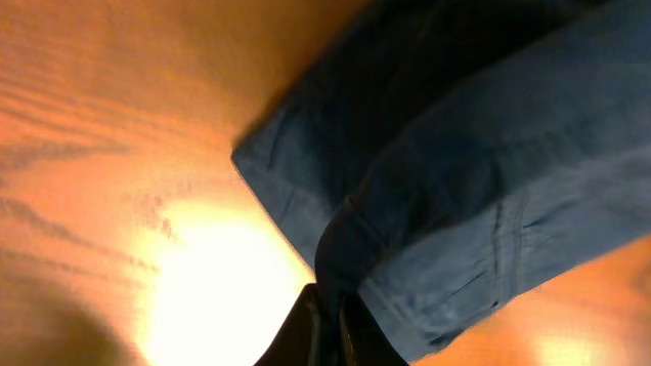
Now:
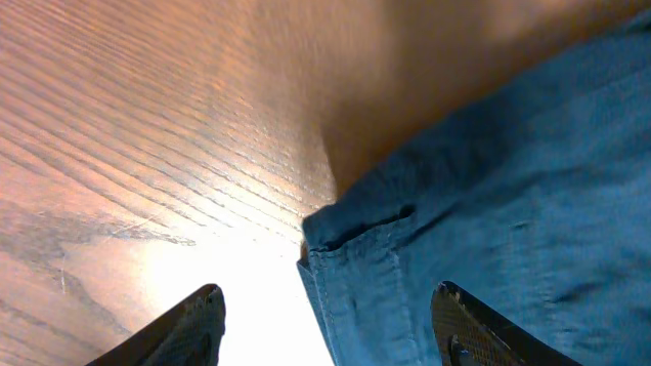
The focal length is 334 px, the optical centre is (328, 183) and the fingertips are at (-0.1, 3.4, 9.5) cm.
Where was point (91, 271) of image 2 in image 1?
[34, 193]
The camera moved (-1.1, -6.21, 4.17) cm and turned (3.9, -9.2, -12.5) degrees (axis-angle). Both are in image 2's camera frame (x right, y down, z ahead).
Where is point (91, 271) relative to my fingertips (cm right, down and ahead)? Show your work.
Same point in image 1: (34, 193)
Lens distortion: small
With the camera's turn undone = (34, 193) rotated by (-3.9, 9.2, 12.5) degrees = (120, 162)
Disparity in y = 162 - 271 = -109 px
Pixels from centre = 162 - 183 = -21 px
Depth = (focal length × move down - pixels from centre × move ahead) / disparity = (334 × (-6.21) - (-21) × 4.17) / (-109) = (-2074.14 - (-87.57)) / (-109) = -1986.57 / (-109) = 18.2 cm
Right of the camera ≈ -13.1 cm
Down from the camera ≈ 4.8 cm
Offset = (right, down, depth) - fingertips = (-13.1, 4.8, 18.2) - (-0.1, 3.4, 9.5) = (-13.0, 1.4, 8.7) cm
Is that point where the fingertips would close? no
